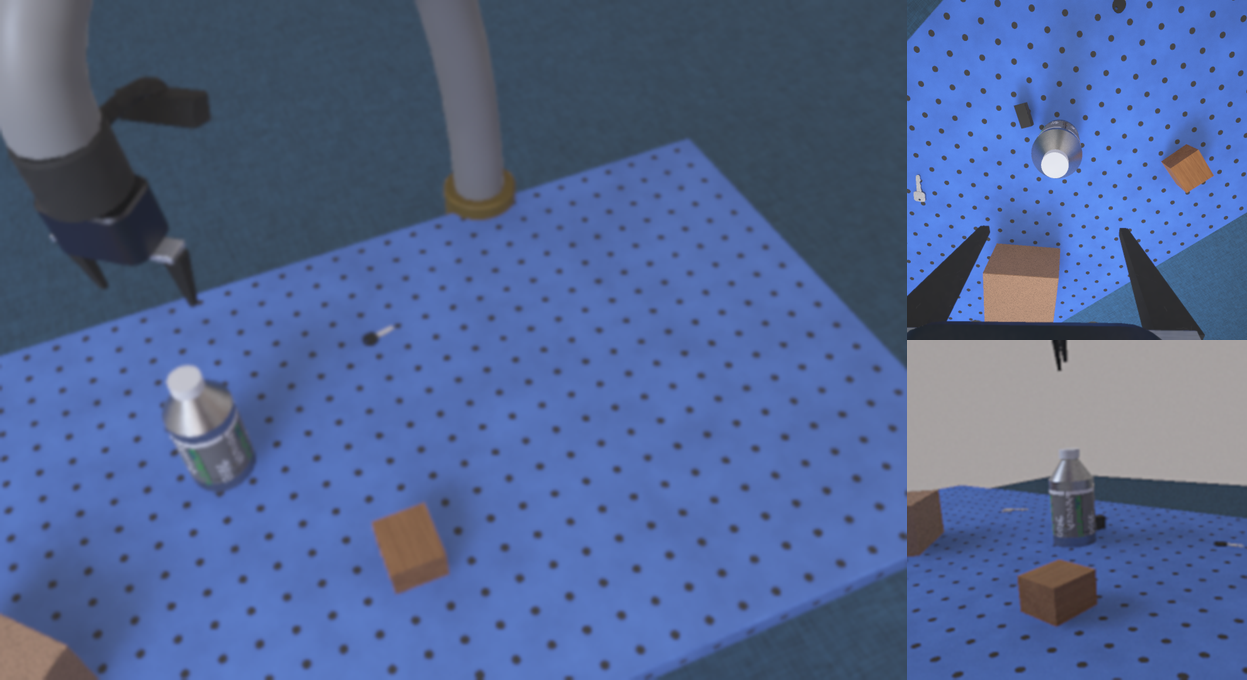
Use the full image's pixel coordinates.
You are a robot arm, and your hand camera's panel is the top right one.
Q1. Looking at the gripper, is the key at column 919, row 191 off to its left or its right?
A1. Left

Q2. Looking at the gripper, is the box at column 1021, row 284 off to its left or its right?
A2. Left

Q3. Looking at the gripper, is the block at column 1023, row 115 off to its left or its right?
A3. Left

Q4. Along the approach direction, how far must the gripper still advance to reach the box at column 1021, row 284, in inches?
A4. Around 6.2 inches

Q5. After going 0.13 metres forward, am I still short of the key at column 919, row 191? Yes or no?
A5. Yes

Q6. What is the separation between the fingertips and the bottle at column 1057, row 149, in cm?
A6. Around 13.0 centimetres

